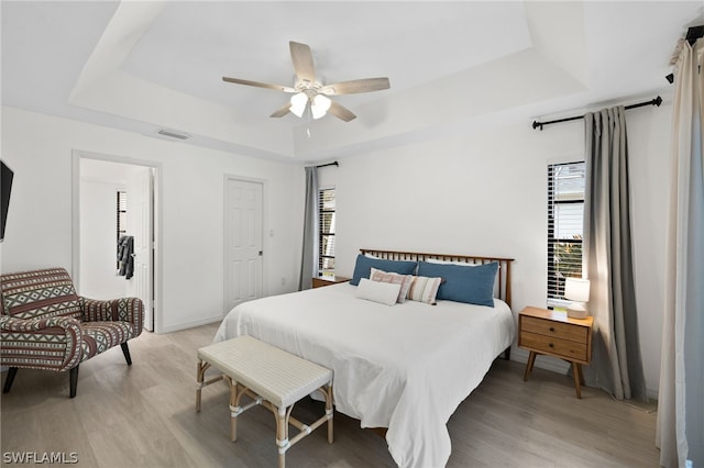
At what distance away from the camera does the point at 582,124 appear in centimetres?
290

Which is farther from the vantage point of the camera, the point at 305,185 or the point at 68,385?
the point at 305,185

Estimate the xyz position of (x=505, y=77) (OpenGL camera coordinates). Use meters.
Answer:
(1.41, 1.44, -2.81)

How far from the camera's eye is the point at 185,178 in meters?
4.10

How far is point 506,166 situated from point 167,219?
4120mm

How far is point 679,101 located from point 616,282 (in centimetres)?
147

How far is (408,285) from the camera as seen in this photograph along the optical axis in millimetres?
3195

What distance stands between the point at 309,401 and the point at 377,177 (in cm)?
303

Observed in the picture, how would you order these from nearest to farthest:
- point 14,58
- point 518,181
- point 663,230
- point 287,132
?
point 14,58 < point 663,230 < point 518,181 < point 287,132

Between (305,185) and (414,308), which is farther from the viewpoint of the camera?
(305,185)

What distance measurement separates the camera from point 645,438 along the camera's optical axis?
2.04 metres

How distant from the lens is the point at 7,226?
286 centimetres

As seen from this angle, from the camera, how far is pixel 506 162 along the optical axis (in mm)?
3340

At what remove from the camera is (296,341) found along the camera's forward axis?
2.24m

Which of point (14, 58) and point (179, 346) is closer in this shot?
point (14, 58)

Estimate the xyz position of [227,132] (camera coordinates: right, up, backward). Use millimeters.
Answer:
(-1614, 1315, -3971)

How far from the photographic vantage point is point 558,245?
10.0 ft

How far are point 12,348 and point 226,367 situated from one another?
1791mm

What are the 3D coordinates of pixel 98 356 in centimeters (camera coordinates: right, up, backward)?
(-268, -129, -324)

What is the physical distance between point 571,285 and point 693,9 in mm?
1931

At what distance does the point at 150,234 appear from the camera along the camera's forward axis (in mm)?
3951

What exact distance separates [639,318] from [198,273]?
487 centimetres

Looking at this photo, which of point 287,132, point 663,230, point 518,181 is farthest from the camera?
point 287,132
